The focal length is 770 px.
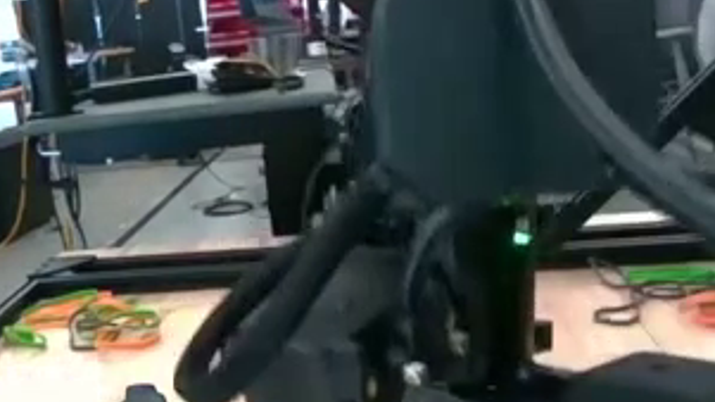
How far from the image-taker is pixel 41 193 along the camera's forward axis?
4.271 metres

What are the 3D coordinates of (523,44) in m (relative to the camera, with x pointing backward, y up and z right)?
(-0.173, 0.032, 0.033)

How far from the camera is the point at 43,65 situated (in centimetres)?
111.2

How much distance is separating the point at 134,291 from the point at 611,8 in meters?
0.661

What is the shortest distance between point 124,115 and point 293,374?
95.4cm

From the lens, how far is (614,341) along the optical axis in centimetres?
59.1

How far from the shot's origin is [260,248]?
821mm

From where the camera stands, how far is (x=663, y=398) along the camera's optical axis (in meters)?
0.196

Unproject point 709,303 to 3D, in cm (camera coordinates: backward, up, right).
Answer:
(-64.5, -8.2, 26.7)

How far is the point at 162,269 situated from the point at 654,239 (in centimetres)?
47.2

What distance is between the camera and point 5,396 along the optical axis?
54.1 cm

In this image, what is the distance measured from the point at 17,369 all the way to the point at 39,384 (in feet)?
0.132

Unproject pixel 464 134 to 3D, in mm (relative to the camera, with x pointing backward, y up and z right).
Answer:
(-174, 14, 22)

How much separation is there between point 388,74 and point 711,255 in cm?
66.2

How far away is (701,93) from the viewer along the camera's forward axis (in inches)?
28.63

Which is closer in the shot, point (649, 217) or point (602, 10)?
point (602, 10)

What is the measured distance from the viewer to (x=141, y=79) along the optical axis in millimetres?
1322

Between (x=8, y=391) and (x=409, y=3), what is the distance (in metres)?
0.504

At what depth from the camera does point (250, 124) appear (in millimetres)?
1089
